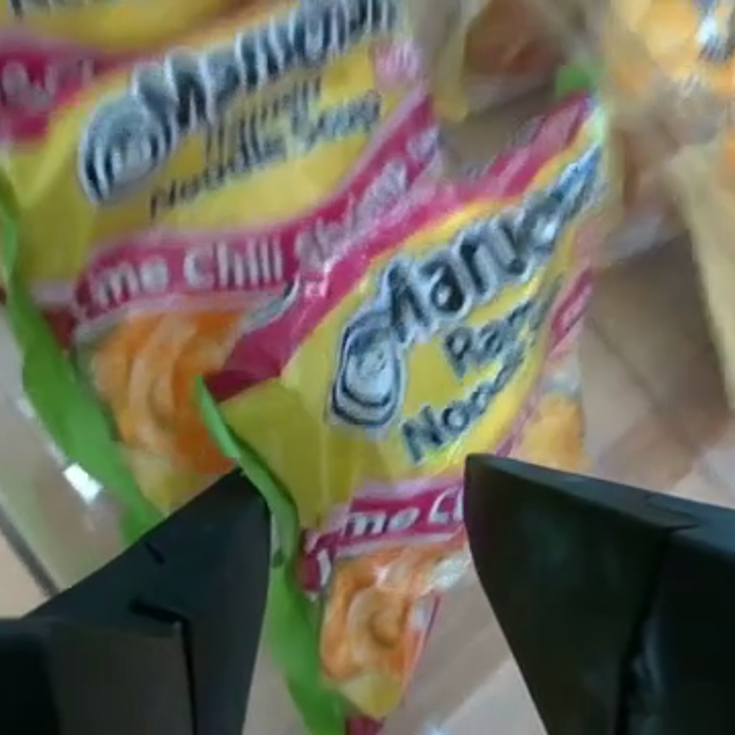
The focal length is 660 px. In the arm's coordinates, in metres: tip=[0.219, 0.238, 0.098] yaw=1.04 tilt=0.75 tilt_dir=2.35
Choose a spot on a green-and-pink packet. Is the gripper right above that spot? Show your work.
Green-and-pink packet: pixel (464, 388)
Spot straight below the gripper: (353, 498)
Offset right in the picture ≈ 0.022 m
Offset up in the picture ≈ 0.021 m
Picture right, in the arm's axes = (cos(yaw), sin(yaw)) = (cos(1.04), sin(1.04)) = (0.506, 0.862)
Picture up, in the arm's axes = (-sin(yaw), cos(yaw)) = (-0.862, 0.506)
Move = offset right × picture right + offset up × picture up = 0.022 × (0.506, 0.862) + 0.021 × (-0.862, 0.506) = (-0.007, 0.030) m
New position = tip + move = (0.219, 0.238) + (-0.007, 0.030) = (0.212, 0.268) m
Distance to move = √((-0.007)² + 0.030²) = 0.031 m
Lined up (within 0.02 m)? 0.031 ≥ 0.02, so no
